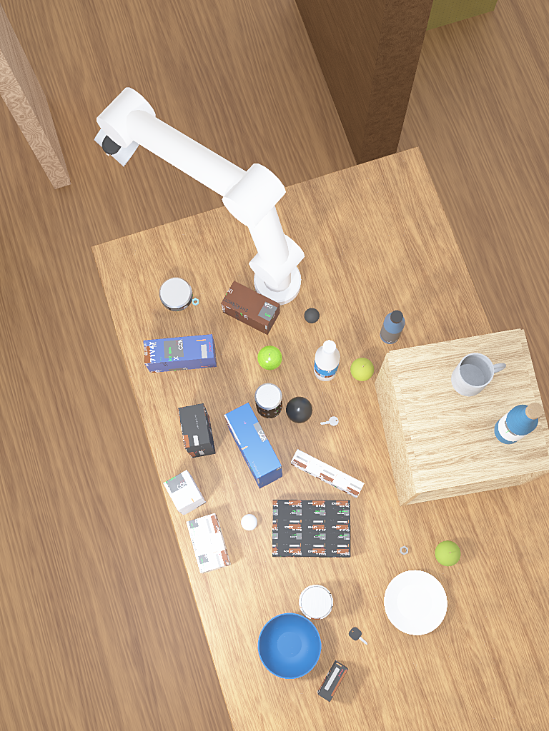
Depth reading at the ball located at <312, 315>? No need to be exact.
~2.4 m

Give me the depth of the box located at <179, 353>. No need to be exact.
~2.3 m

How far away does pixel <269, 610> sit from the point where this was shot? No need to be exact.
~2.2 m

